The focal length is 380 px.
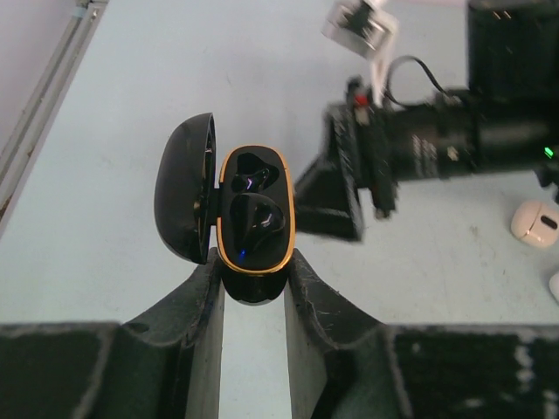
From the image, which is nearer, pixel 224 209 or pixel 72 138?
pixel 224 209

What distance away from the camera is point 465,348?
0.034 metres

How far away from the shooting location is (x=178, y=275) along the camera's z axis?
36.6 centimetres

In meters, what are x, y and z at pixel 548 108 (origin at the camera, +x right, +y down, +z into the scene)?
(0.160, -0.060, 0.228)

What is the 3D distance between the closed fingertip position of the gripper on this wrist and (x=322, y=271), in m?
0.243

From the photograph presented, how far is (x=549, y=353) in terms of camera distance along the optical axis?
3.4 centimetres

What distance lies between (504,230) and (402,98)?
21.6 centimetres

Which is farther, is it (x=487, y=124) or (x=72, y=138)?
(x=72, y=138)

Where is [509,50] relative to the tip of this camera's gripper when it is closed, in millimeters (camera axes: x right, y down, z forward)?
(134, -105, 60)

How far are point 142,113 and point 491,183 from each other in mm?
436

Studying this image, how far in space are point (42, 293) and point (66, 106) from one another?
0.809 feet

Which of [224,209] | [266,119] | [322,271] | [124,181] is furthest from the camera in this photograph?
[266,119]

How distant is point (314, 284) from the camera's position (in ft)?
0.341

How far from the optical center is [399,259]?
397mm

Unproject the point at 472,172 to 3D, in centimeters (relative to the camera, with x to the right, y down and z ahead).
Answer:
(13.2, -2.5, 26.0)

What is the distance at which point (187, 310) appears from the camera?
0.084m

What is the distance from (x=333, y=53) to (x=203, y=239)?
524 millimetres

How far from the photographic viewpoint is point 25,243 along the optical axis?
36.8cm

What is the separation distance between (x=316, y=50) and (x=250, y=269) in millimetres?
523

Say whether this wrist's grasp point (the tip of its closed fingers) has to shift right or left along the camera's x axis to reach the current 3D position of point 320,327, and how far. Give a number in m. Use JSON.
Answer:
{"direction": "right", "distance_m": 0.016}

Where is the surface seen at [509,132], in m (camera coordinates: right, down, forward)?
(0.142, -0.048, 0.237)

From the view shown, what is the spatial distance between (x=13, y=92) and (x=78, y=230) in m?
0.256

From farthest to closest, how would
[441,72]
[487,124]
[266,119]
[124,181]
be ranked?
[441,72], [266,119], [124,181], [487,124]

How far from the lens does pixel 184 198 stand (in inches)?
3.76

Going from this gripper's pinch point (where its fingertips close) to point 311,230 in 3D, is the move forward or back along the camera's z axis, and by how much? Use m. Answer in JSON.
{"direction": "forward", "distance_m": 0.150}

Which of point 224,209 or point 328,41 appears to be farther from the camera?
point 328,41

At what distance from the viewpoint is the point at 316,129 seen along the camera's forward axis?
0.478 metres
